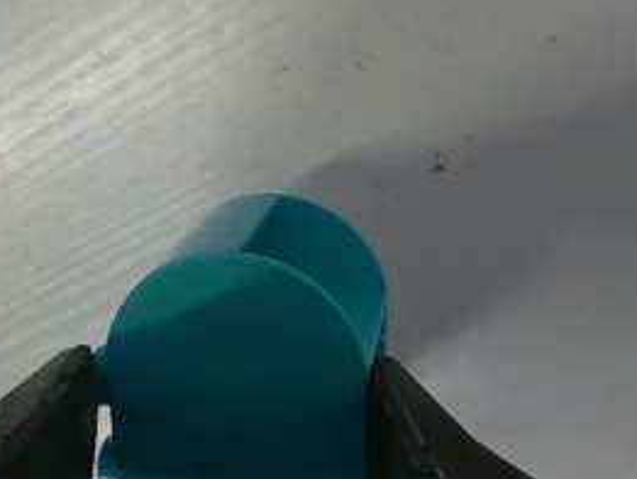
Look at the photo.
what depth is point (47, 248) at ~198 mm
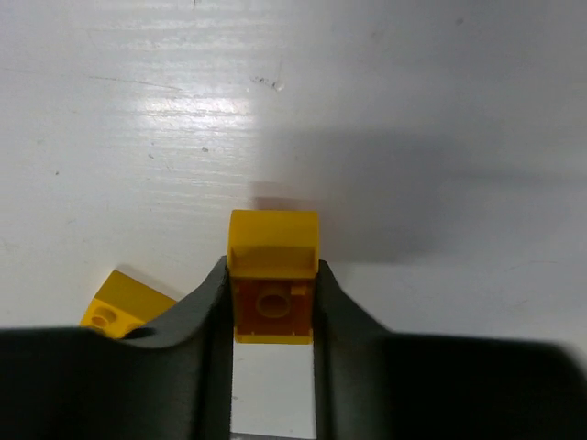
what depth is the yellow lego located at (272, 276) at ~125 mm
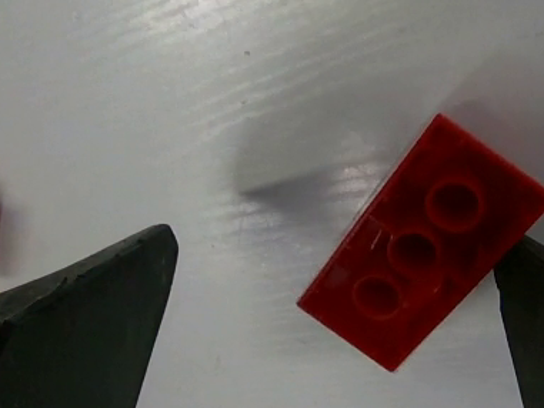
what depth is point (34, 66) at ~179 mm
